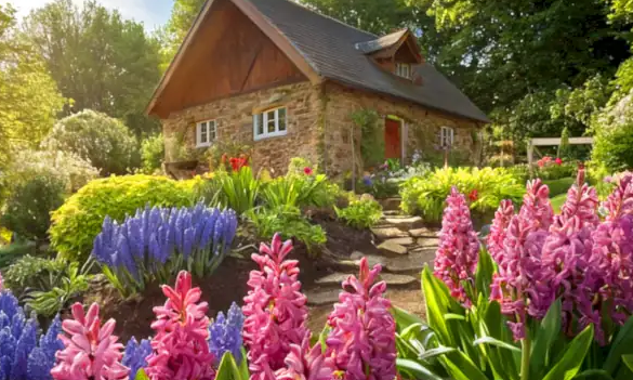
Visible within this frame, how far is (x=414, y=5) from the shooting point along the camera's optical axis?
33.0 m

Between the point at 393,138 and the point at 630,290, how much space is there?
16.7 m

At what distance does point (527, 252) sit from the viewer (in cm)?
169

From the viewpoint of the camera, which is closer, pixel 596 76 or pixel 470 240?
pixel 470 240

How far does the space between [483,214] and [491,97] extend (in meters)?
22.4

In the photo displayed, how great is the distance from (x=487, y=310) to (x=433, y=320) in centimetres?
36

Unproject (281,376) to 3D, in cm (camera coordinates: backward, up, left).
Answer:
(-123, -44, 8)

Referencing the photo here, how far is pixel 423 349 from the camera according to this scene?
2104mm

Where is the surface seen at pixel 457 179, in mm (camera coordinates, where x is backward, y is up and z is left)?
(-9220, 190, -2465)

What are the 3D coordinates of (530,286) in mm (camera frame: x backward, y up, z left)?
(-1707, -312, -692)

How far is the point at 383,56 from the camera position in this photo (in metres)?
18.0

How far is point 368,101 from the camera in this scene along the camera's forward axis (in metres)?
15.7

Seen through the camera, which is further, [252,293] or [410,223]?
[410,223]

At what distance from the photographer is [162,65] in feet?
122

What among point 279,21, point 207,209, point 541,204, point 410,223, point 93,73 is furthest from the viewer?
point 93,73

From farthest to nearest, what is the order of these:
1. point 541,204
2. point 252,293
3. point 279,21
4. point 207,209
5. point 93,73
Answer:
point 93,73 → point 279,21 → point 207,209 → point 541,204 → point 252,293

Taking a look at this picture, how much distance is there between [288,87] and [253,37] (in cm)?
241

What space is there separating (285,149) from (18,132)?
31.1 feet

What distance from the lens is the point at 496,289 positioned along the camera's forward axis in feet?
6.03

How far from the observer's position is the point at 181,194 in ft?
22.0

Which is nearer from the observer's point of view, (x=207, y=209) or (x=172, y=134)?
(x=207, y=209)

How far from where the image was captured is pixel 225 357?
1411mm

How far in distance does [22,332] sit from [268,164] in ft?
45.1
